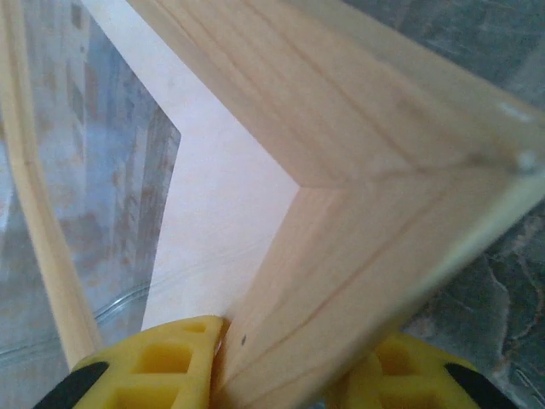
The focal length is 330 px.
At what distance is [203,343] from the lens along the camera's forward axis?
0.236 ft

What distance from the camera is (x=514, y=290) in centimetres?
10.0

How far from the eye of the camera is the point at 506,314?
10.2 cm

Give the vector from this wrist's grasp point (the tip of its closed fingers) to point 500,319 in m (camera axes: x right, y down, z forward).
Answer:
(0.070, 0.002, 0.010)

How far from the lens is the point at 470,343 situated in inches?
4.27

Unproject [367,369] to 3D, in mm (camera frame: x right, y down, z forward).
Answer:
(18, 33, 65)

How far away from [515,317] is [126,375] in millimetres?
108

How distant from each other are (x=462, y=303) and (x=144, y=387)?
0.10 metres

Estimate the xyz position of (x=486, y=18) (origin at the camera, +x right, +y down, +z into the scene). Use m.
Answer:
(0.067, -0.058, 0.104)

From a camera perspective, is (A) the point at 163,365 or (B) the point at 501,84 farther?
(B) the point at 501,84

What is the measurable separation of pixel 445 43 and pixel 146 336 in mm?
126

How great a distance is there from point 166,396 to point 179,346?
1.4 centimetres

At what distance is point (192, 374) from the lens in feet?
0.20

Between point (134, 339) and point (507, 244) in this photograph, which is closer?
point (134, 339)

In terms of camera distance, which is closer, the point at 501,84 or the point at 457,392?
the point at 457,392

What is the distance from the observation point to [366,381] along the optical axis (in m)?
0.06

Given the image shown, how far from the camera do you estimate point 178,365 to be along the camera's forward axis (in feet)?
0.24

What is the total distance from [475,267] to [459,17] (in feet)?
0.27

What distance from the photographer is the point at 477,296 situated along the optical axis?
0.11 m

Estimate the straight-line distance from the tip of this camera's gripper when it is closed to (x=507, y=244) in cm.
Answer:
7.5

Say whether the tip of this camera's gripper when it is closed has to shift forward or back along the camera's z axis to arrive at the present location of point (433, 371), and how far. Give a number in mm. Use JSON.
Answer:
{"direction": "back", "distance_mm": 31}

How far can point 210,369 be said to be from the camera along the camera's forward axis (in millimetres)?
67

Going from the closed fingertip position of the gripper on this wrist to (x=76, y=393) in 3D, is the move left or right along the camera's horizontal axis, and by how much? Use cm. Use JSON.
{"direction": "left", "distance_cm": 3.4}

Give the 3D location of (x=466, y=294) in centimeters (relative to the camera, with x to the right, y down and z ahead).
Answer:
(6.3, 3.1, 10.9)
